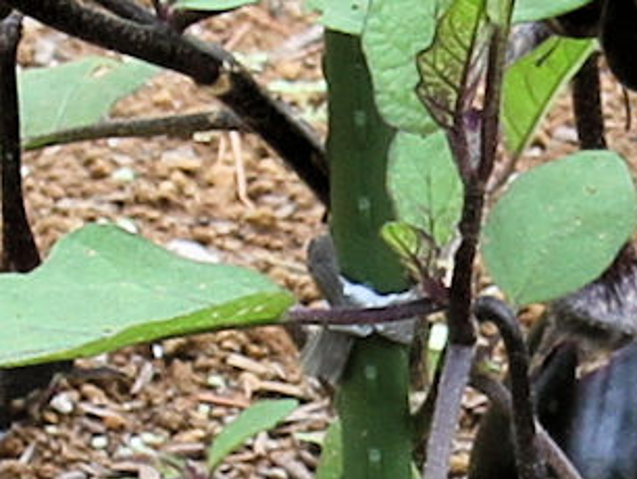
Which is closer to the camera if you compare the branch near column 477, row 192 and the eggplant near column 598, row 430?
The branch

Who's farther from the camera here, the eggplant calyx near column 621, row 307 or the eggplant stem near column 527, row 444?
The eggplant calyx

